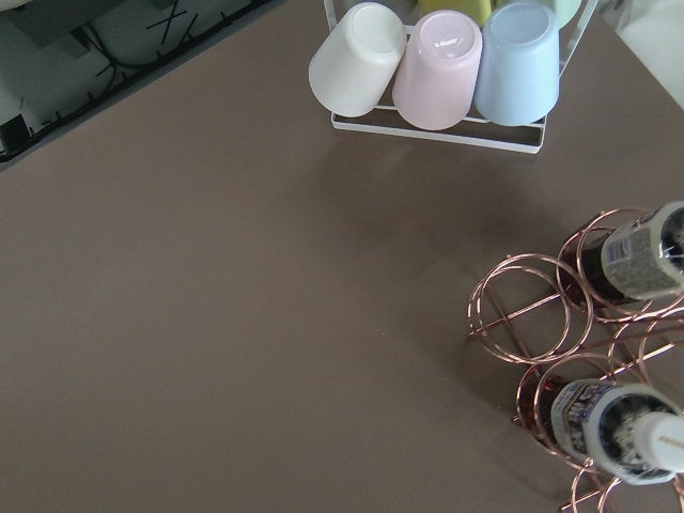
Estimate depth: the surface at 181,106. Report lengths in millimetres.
591 millimetres.
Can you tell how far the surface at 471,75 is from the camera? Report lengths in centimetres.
40.9 centimetres.
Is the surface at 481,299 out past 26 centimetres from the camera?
Yes.
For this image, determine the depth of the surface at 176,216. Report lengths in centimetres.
56.3 centimetres.
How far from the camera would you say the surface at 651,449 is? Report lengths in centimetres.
29.0 centimetres.
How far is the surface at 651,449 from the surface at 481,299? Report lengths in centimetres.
23.1 centimetres.
